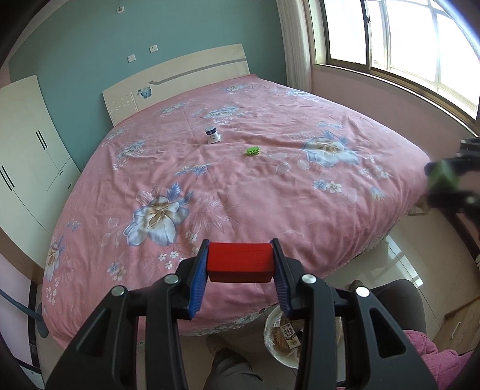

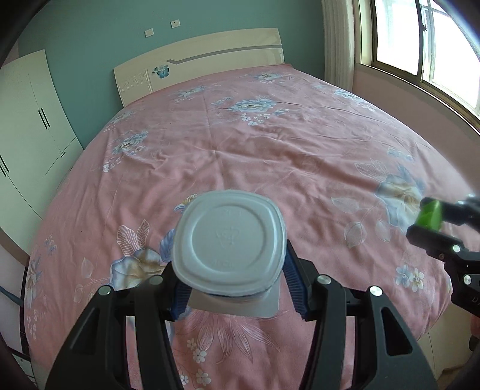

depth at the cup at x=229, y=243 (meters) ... 0.07
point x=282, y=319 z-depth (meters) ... 0.22
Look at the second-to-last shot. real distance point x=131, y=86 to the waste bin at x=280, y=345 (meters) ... 2.59
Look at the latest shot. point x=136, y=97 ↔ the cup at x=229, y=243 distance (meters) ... 2.11
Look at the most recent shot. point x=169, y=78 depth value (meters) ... 1.47
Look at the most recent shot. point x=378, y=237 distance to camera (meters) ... 0.27
